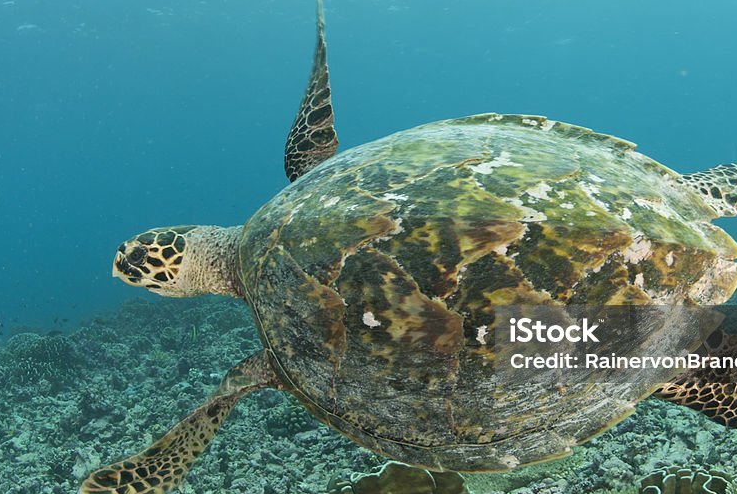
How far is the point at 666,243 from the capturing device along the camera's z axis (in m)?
2.35

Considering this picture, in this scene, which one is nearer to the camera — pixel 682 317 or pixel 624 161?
pixel 682 317

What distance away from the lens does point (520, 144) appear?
2945 mm

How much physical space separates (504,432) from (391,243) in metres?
1.00

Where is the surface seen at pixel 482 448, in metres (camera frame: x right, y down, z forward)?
(0.53, 0.92, 2.44)

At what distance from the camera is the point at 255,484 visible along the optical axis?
4.62 metres

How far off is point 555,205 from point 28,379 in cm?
978

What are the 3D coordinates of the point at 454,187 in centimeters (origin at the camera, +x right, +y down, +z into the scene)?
(42, -29, 252)

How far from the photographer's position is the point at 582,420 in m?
2.39

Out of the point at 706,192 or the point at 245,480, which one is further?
the point at 245,480

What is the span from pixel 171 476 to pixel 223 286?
122 cm

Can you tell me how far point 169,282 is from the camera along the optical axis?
3.81 m

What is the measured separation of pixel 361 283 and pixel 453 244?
18.4 inches

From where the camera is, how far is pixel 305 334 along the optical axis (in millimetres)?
2713

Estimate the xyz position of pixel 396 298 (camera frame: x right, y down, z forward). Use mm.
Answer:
(130, 233, 2415)

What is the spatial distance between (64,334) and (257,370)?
12040 millimetres

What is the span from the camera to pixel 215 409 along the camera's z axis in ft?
11.5

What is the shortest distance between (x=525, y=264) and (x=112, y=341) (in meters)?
10.9

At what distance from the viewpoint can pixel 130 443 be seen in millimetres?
6041

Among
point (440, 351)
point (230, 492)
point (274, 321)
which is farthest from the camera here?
point (230, 492)

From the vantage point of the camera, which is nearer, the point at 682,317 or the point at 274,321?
the point at 682,317

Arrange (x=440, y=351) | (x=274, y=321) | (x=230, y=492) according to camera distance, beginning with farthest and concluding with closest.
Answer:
(x=230, y=492), (x=274, y=321), (x=440, y=351)

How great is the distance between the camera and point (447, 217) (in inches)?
93.9
